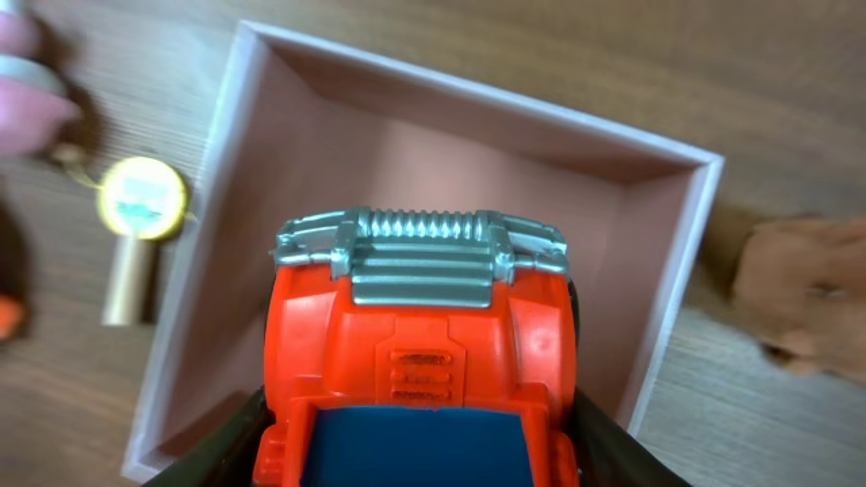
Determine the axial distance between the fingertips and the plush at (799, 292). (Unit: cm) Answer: Approximately 10.1 cm.
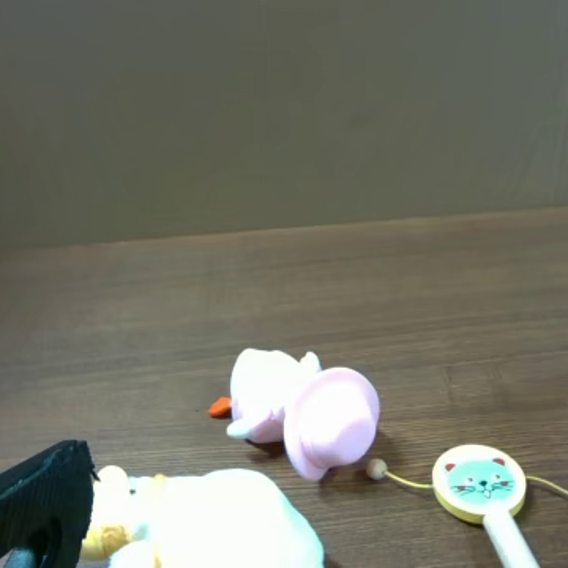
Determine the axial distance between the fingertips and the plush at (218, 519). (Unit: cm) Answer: Approximately 7.5 cm.
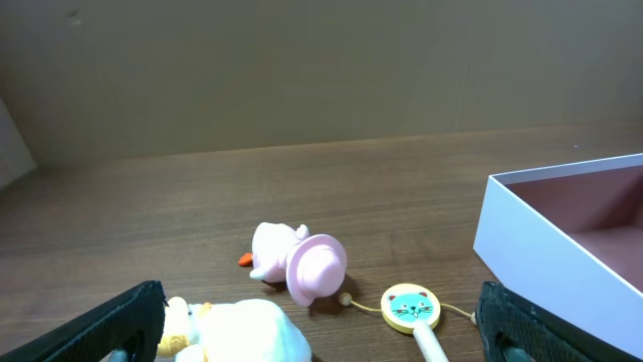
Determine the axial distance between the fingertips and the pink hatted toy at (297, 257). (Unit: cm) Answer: Approximately 15.2 cm.
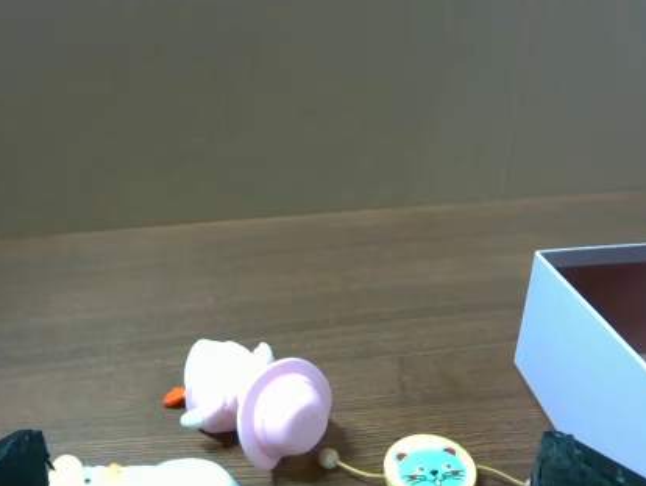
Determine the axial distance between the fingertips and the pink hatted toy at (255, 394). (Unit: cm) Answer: Approximately 15.2 cm.
